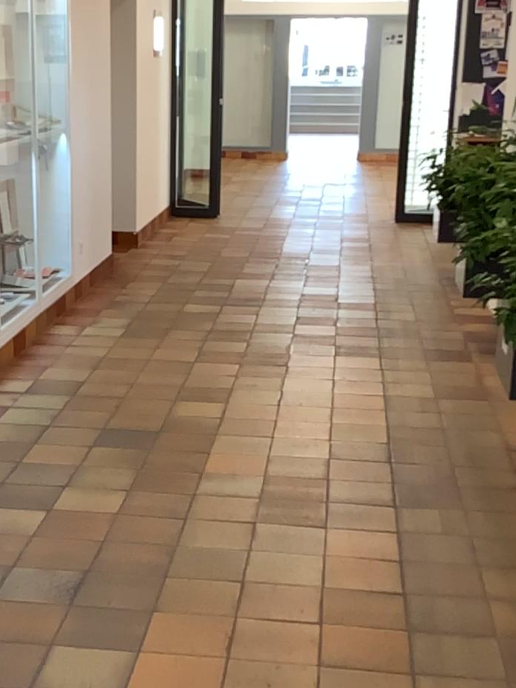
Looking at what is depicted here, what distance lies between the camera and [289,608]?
3.58 m

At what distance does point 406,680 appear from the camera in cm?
318

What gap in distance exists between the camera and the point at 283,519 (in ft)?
14.0

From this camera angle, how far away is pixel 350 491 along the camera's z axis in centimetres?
451

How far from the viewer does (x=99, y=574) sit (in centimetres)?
376

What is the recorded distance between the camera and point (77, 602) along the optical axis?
3.57 meters
